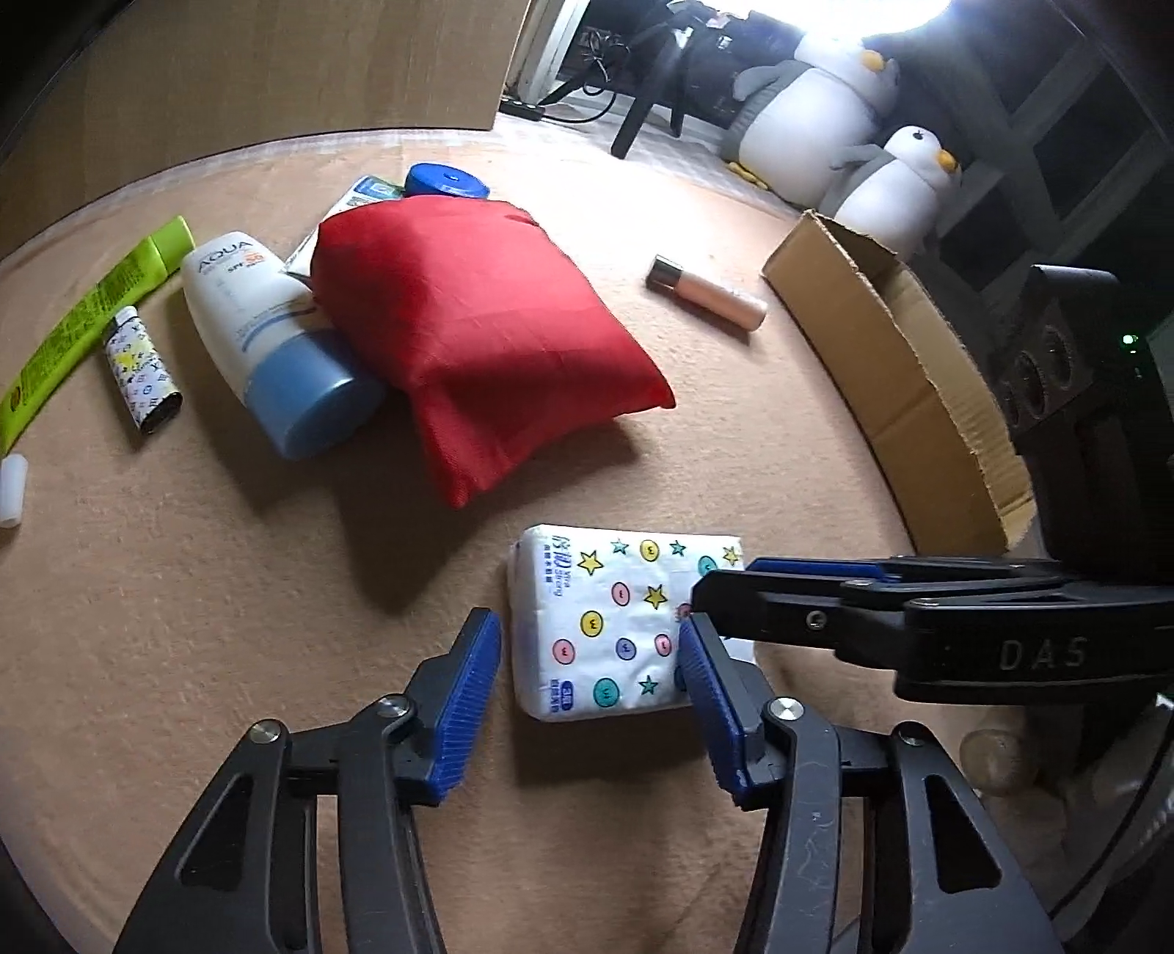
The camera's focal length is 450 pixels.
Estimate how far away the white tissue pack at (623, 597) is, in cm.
12.2
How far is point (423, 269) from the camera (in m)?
0.11
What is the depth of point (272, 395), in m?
0.10
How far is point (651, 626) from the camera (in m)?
0.12
